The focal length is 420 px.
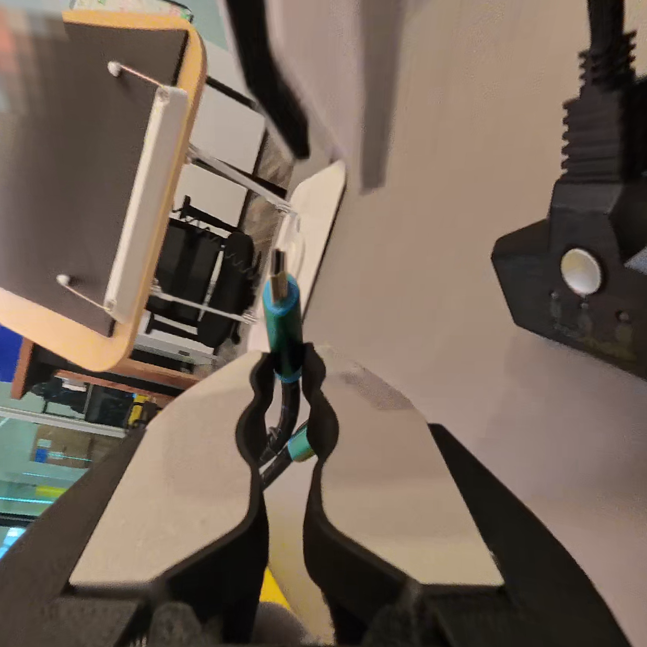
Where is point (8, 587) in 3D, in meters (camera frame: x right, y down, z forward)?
(-0.047, 0.039, 0.053)

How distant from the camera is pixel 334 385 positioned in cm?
10.6

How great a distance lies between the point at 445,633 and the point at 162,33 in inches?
19.81

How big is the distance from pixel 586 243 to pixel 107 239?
1.342ft

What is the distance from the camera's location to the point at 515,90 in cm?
26.3

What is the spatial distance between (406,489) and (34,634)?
0.062 m

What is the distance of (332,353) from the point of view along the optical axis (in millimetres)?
123

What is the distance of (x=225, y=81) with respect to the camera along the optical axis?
452.5cm

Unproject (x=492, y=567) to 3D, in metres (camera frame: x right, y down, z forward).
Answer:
(0.026, 0.038, 0.062)

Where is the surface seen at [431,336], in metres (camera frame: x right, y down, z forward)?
(0.062, 0.011, 0.254)

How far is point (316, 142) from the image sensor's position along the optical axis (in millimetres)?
575

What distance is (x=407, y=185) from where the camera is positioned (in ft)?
1.099

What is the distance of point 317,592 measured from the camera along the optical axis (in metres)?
0.263

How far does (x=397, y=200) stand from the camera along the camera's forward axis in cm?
33.9

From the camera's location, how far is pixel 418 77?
0.374 metres
